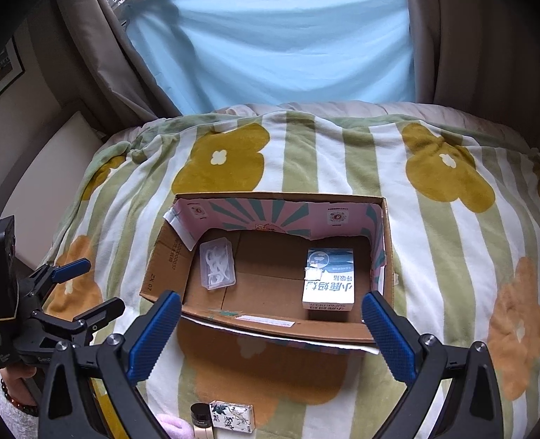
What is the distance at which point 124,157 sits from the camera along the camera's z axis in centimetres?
58.2

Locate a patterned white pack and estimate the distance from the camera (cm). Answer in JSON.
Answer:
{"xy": [233, 416], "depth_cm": 20.4}

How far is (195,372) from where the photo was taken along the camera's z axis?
0.26 m

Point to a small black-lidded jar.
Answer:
(200, 414)

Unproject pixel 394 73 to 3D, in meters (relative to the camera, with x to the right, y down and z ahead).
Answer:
(0.482, -0.580, 0.594)

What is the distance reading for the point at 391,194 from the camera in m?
0.36

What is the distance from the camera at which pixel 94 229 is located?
431 mm

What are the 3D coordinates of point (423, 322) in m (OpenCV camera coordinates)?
(0.218, 0.141, 0.221)

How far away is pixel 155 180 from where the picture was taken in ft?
1.74

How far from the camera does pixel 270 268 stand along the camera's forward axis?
1.073 ft

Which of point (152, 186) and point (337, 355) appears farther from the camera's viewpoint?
point (152, 186)

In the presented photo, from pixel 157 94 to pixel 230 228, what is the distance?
84.5 cm

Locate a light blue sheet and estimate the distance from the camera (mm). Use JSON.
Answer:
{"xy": [277, 52], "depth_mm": 651}

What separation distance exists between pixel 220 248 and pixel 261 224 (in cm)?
7.9

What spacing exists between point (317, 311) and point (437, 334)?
0.626 ft

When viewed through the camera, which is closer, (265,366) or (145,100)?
(265,366)

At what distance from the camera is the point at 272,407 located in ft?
0.71

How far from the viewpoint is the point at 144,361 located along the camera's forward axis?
6.0 cm

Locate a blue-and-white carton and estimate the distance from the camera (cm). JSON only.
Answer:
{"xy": [329, 279], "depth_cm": 26.5}

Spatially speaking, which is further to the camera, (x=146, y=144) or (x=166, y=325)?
(x=146, y=144)

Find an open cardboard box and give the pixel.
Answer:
(270,318)

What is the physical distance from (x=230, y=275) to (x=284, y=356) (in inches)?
5.86
